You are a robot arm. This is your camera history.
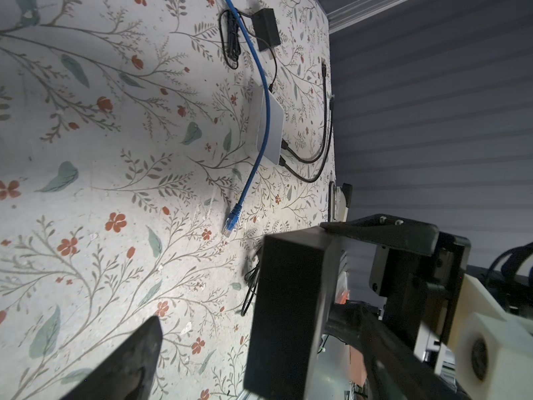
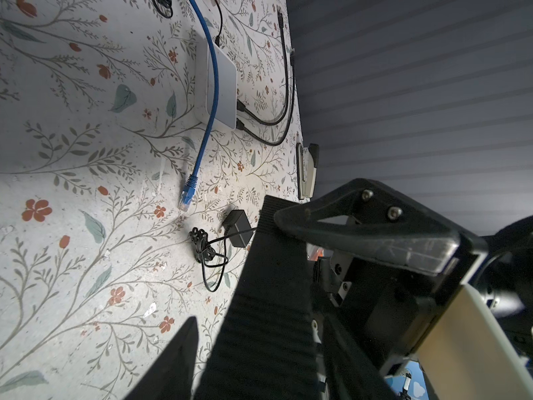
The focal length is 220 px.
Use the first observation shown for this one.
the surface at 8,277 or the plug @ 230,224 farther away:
The plug @ 230,224.
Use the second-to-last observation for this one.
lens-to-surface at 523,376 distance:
3.7 in.
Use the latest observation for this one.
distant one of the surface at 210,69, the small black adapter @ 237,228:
The small black adapter @ 237,228.
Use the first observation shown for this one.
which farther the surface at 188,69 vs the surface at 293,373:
The surface at 188,69.
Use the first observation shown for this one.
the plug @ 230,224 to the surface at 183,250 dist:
2.8 in.
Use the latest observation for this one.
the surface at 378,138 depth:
27.5 in.
